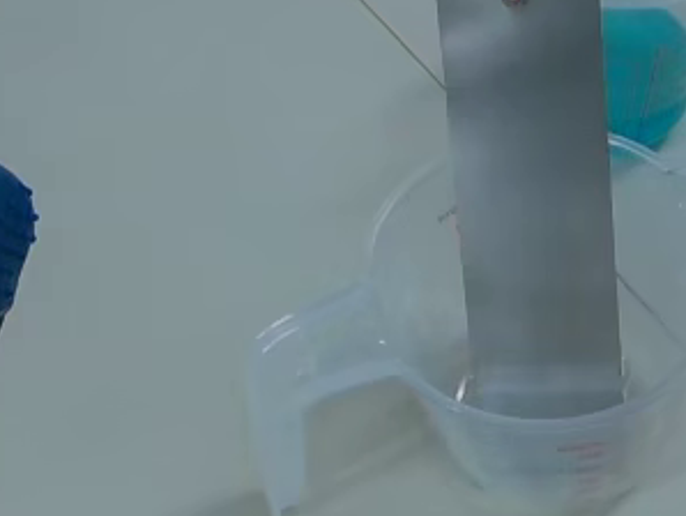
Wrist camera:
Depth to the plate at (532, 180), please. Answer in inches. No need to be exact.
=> 10 inches.
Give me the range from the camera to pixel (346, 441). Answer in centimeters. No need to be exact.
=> 31 centimeters.
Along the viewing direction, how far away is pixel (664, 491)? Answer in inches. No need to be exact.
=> 11 inches.
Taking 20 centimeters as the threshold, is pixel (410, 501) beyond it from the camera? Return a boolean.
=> True
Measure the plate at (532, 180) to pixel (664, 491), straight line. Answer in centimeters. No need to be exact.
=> 11 centimeters.
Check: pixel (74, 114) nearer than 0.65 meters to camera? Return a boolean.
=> True
